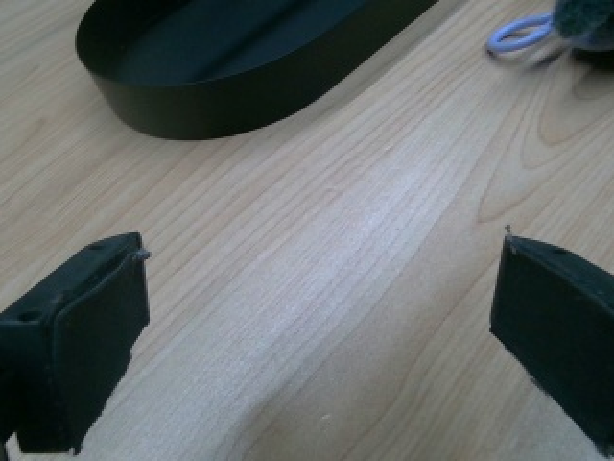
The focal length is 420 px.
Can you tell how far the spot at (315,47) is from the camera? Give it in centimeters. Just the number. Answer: 18.3
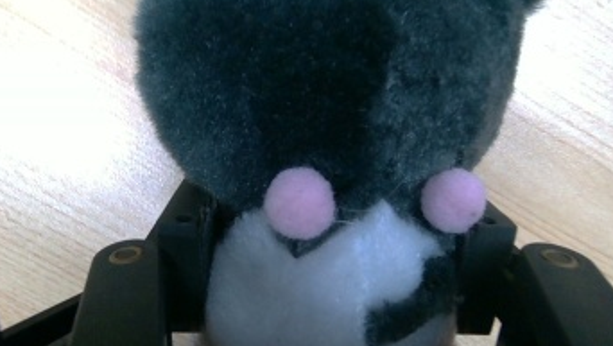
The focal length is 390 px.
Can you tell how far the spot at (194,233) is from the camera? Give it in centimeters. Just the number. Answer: 7.2
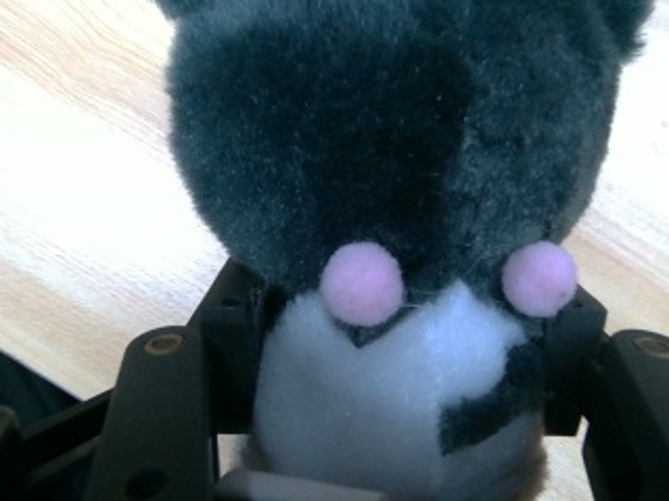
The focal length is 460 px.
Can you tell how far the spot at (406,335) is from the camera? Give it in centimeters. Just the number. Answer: 6.9
